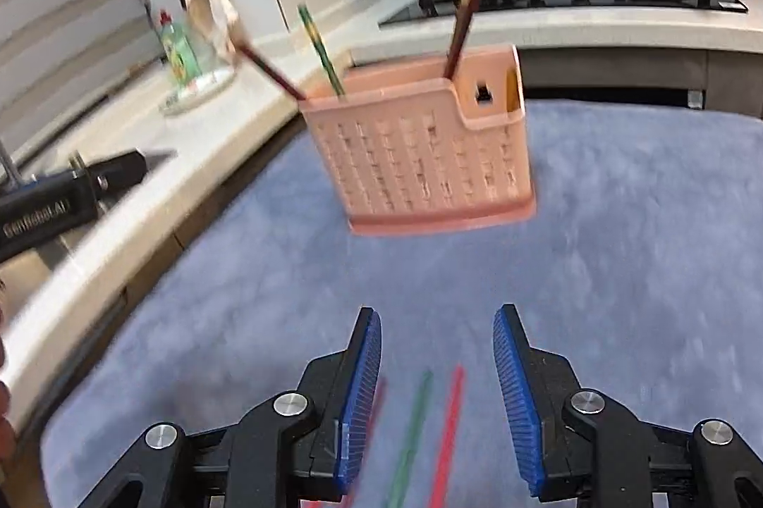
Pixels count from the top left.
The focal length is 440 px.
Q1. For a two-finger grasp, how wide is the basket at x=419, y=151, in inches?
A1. approximately 7.1 inches

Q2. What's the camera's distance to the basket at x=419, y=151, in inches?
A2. approximately 14.3 inches

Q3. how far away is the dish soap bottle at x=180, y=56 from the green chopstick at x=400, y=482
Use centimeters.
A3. approximately 111.3 centimeters

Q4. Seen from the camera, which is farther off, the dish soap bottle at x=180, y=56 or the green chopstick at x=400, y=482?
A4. the dish soap bottle

